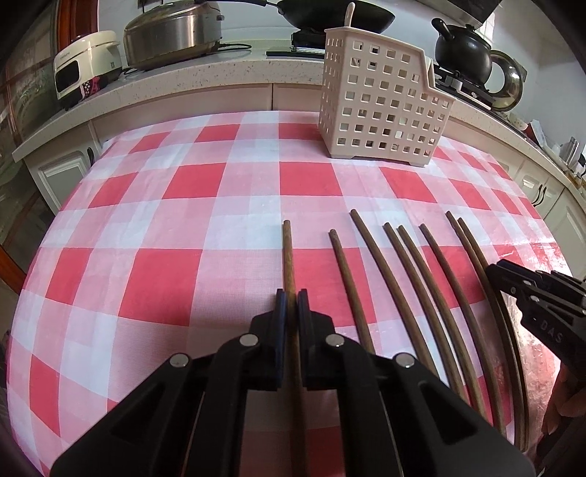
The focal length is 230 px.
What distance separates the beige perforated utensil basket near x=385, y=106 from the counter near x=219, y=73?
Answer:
23.8 cm.
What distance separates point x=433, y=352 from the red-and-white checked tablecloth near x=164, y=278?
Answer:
18.2 cm.
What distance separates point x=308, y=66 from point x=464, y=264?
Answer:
31.7 cm.
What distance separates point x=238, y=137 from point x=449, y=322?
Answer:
29.7 cm.
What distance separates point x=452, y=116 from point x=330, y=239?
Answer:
39.1 cm.
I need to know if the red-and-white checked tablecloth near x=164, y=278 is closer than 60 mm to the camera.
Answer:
Nope.
